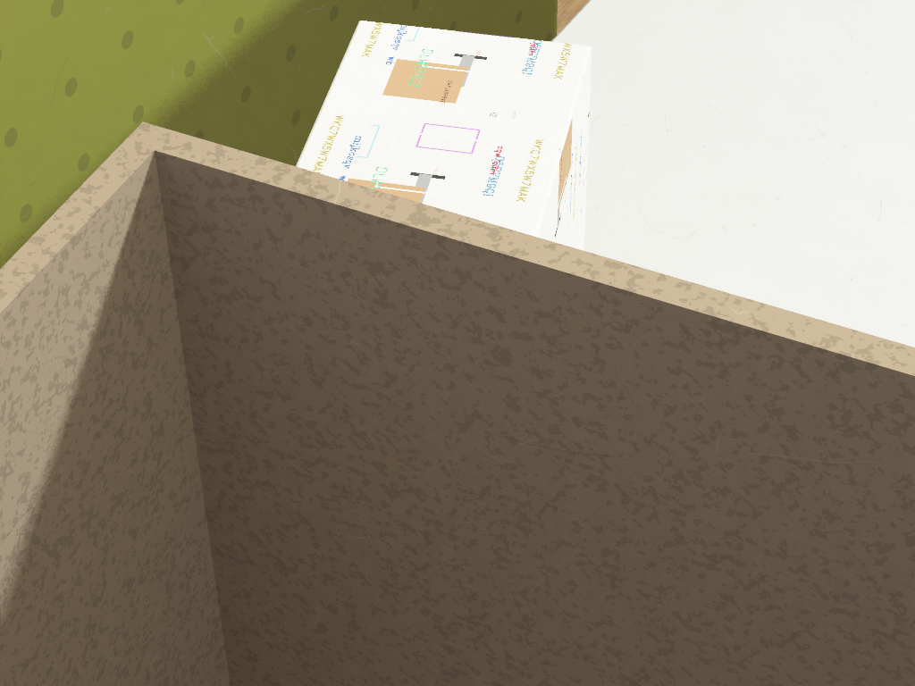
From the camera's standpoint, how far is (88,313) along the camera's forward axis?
0.450 metres

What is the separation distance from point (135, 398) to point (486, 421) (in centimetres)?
8.4

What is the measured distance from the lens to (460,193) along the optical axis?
1.612ft

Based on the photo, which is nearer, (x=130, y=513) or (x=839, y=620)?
(x=839, y=620)

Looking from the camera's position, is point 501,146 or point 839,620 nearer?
point 839,620

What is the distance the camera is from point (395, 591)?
52.2 centimetres

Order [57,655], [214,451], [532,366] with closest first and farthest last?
[532,366] < [57,655] < [214,451]

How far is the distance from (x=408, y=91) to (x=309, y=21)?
0.760m

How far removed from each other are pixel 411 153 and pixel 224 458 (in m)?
0.091

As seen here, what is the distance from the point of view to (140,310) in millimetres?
471

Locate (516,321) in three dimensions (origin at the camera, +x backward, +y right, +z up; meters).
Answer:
(-0.439, 0.013, 0.005)

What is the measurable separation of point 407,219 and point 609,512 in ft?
0.276

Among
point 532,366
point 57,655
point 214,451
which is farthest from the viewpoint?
point 214,451

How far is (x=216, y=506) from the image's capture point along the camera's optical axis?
53.2 centimetres

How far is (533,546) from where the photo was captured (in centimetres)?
48.5

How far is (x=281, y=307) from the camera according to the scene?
1.544 feet

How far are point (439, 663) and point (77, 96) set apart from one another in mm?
614

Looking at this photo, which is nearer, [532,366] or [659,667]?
[532,366]

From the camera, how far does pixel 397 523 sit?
0.503m

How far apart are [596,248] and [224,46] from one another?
1.571 feet

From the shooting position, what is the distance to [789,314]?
0.413 m

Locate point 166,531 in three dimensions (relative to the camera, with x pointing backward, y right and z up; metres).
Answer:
(-0.518, -0.074, -0.048)

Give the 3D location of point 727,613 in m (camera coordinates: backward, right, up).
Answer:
(-0.470, 0.062, -0.062)
